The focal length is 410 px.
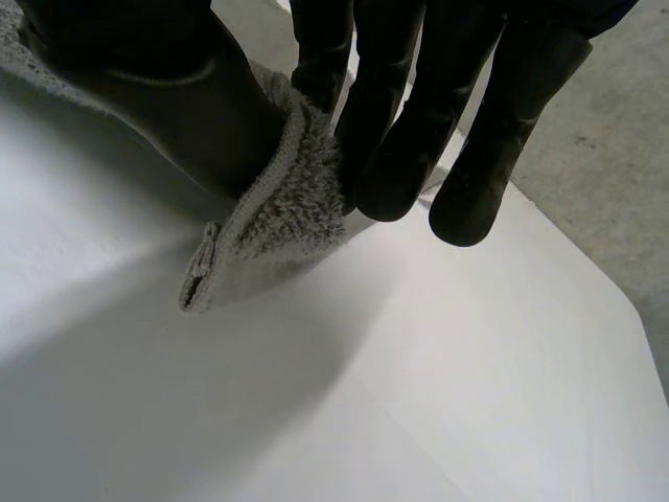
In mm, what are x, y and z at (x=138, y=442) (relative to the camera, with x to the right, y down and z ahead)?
(-60, 61, 128)

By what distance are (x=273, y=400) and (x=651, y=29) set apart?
0.634 meters

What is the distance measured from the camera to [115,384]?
13.3cm

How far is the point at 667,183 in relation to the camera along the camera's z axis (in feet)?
1.803

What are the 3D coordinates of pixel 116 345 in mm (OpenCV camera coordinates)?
(-73, 33, 139)

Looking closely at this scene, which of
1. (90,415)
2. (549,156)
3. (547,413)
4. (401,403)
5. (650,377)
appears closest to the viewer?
(90,415)

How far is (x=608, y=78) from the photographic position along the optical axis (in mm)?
541

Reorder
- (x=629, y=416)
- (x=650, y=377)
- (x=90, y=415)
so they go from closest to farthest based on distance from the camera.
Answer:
(x=90, y=415), (x=629, y=416), (x=650, y=377)

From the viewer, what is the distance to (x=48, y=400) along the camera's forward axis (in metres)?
0.121

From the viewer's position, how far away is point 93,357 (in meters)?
0.134

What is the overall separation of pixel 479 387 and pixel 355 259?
104 mm

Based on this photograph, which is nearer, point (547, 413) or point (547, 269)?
point (547, 413)

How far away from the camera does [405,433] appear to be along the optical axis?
18.7 cm

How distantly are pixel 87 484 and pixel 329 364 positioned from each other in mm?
101

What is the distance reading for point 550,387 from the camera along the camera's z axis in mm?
290

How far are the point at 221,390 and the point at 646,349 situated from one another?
0.558m

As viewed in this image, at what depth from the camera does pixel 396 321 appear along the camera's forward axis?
0.237 meters

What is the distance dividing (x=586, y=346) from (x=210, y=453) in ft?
1.219

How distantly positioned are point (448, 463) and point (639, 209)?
22.16 inches

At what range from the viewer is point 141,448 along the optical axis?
0.417ft

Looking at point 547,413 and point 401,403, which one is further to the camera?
point 547,413

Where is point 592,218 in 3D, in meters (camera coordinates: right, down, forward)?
(0.388, -0.044, 0.606)

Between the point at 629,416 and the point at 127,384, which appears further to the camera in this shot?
the point at 629,416
